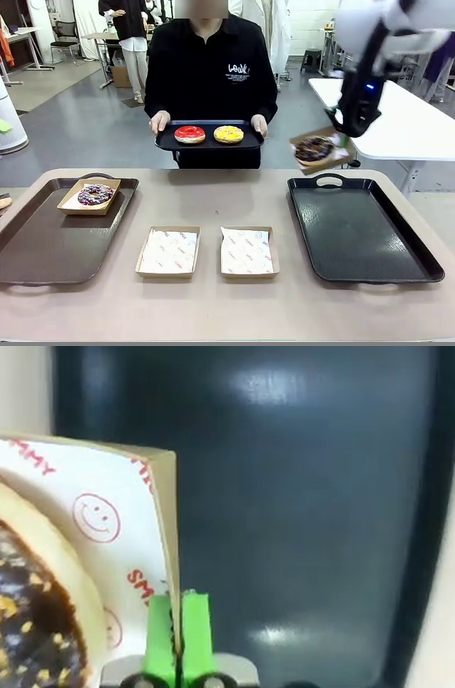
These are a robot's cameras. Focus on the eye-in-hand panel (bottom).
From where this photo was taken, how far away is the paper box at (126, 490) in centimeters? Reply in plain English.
In this image, the depth of the paper box at (126, 490) is roughly 14.3 centimetres.
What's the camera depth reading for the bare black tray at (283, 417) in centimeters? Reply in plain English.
The camera sees the bare black tray at (283, 417) at a depth of 35.8 centimetres.
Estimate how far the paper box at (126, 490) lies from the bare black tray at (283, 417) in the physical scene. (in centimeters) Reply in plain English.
The paper box at (126, 490) lies at a distance from the bare black tray at (283, 417) of about 23.4 centimetres.
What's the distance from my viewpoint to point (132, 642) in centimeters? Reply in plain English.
The depth of point (132, 642) is 16.6 centimetres.
